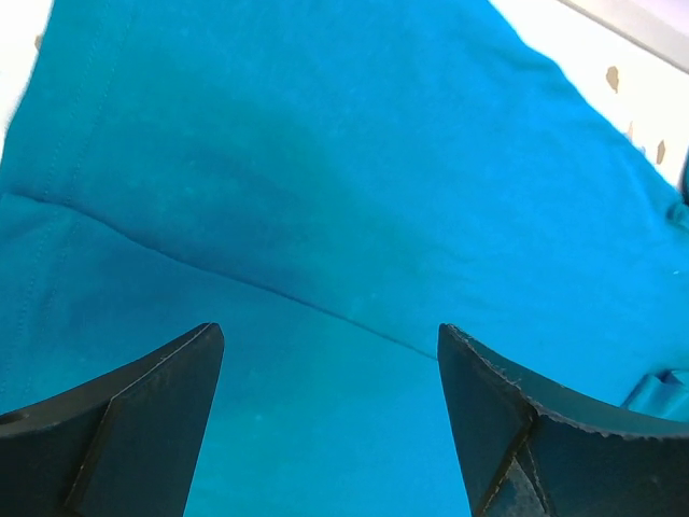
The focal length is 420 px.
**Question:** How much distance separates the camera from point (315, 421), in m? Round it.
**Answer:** About 0.21 meters

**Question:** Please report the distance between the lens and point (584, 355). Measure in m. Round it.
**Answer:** About 0.30 meters

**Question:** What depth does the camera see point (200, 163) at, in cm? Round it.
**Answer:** About 16 centimeters

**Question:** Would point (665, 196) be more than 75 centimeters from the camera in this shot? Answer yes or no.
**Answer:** No

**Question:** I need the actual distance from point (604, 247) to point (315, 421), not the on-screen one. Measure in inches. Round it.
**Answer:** About 9 inches

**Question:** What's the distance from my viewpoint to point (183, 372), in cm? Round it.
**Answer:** About 11 centimeters

